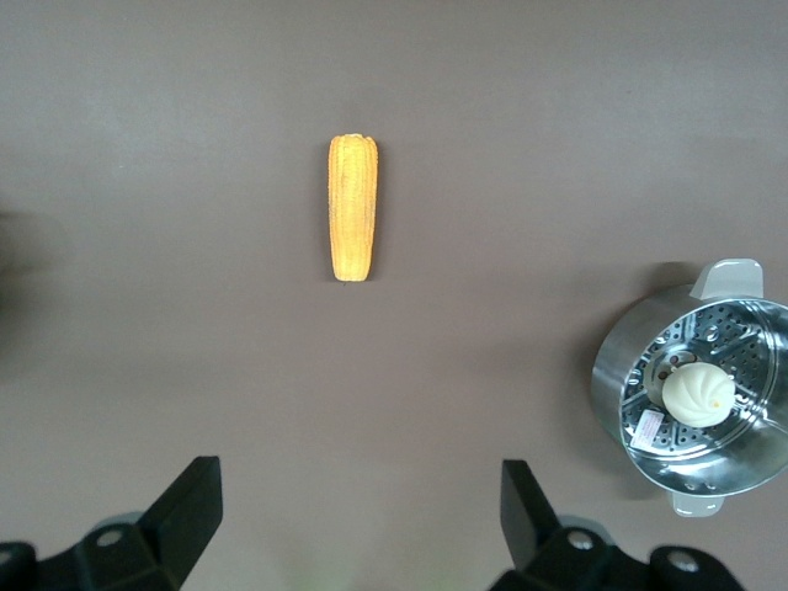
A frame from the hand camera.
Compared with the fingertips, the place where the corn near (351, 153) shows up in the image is higher.
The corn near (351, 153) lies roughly 37.9 cm from the fingertips.
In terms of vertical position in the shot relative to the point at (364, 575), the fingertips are further up.
